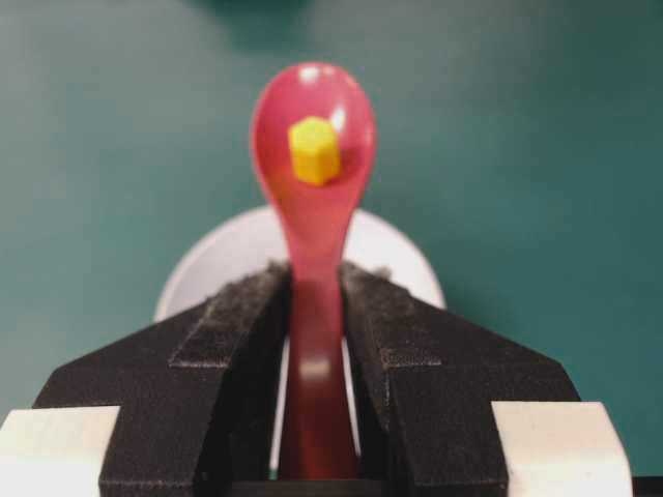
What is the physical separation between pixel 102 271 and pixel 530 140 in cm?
33.1

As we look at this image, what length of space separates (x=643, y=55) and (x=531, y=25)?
9.6cm

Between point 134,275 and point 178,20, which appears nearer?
point 134,275

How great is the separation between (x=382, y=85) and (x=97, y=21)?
0.902 feet

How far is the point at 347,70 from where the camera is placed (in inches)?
22.30

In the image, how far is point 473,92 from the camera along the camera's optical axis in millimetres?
546

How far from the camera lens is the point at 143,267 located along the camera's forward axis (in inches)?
18.45

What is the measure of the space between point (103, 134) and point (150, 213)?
0.314ft

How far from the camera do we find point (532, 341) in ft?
1.392

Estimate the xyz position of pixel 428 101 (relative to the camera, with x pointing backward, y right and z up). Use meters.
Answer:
(-0.543, 0.081, 0.126)

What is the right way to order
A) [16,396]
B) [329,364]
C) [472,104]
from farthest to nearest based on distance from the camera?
[472,104] → [16,396] → [329,364]

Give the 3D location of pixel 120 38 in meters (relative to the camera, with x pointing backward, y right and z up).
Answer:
(-0.604, -0.185, 0.197)

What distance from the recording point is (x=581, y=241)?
0.463 m

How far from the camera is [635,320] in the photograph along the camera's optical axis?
1.407 ft

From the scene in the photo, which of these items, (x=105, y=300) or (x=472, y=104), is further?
(x=472, y=104)

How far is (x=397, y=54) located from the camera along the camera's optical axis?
1.887 ft

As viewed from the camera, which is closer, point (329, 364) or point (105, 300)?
point (329, 364)

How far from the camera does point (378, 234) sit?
0.397 meters

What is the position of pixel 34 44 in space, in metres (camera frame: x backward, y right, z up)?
(-0.606, -0.264, 0.193)

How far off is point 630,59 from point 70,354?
1.611 feet

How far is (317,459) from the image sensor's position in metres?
0.136

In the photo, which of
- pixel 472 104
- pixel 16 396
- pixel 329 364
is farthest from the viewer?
pixel 472 104

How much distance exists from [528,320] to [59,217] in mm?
340
